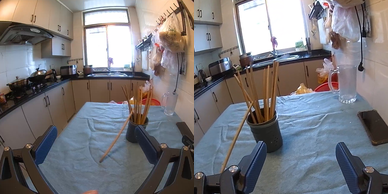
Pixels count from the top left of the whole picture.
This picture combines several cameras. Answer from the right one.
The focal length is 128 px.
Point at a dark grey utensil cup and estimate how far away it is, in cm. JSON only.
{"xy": [267, 132], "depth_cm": 30.0}
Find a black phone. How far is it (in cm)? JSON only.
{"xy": [375, 127], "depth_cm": 33.9}
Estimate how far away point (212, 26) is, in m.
1.36
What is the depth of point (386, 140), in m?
0.29
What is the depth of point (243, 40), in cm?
180.6
